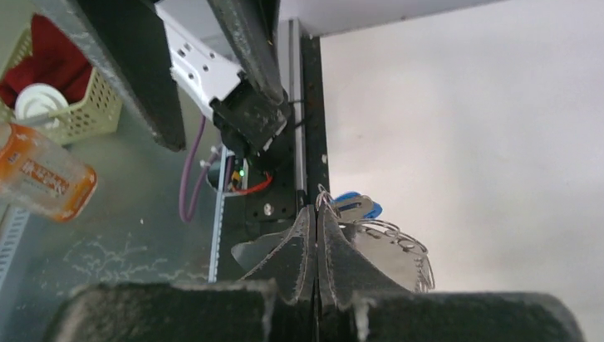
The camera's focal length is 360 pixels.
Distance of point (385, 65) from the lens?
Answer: 22.9 inches.
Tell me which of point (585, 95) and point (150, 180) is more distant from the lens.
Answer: Point (150, 180).
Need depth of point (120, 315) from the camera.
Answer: 1.3 inches.
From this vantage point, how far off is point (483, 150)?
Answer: 18.2 inches.
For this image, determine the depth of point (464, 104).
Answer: 20.0 inches.
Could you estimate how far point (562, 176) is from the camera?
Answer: 16.5 inches.
